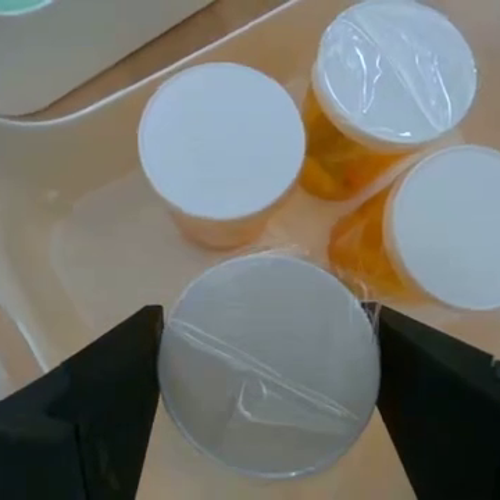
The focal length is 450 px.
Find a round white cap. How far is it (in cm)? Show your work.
Position in the image: (221, 138)
Endpoints: (139, 141), (304, 141)
Apparent size = 304 - 139 = 165 px
True size: about 4.4 cm
Distance from the camera = focal length * true size / apparent size = 450 * 4.4 / 165 = 12.0 cm
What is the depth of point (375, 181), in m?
0.168
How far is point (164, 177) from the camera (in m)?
0.118
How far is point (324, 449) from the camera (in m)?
0.084
